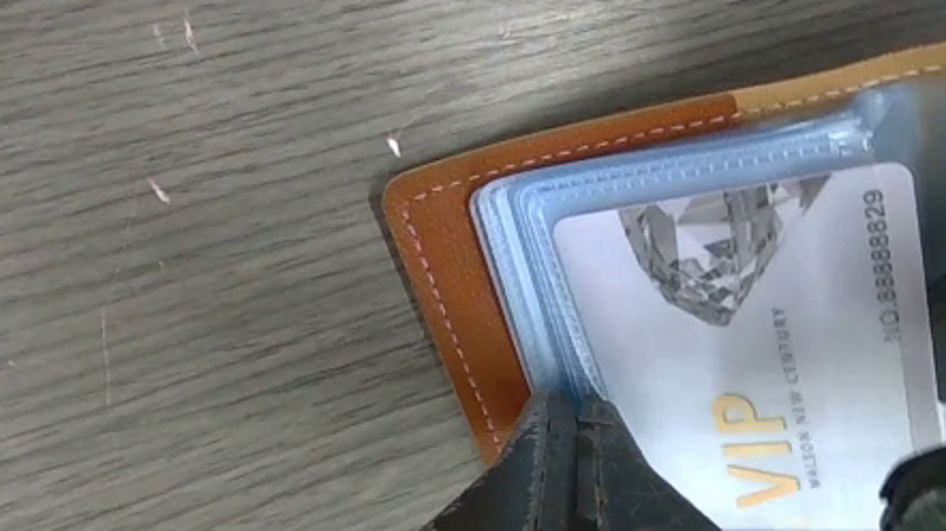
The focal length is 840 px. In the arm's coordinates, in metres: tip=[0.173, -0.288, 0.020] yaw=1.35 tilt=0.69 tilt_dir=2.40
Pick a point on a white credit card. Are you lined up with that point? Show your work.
White credit card: at (763, 356)
Going straight down, the gripper lands at: (557, 401)
Gap right in the picture ~ 0.025 m
Gap up in the picture ~ 0.015 m
Picture right, in the arm's axes = (cos(yaw), sin(yaw)) = (cos(1.35), sin(1.35)) = (0.219, 0.976)
Picture up, in the arm's axes = (-sin(yaw), cos(yaw)) = (-0.976, 0.219)
Move = gap right * picture right + gap up * picture up = 0.025 * (0.219, 0.976) + 0.015 * (-0.976, 0.219) = (-0.009, 0.028) m
Target = tip + move = (0.173, -0.288) + (-0.009, 0.028) = (0.164, -0.260) m
Length of the move = sqrt((-0.009)**2 + 0.028**2) = 0.029 m
Lined up (within 0.02 m)? 0.029 >= 0.02, so no
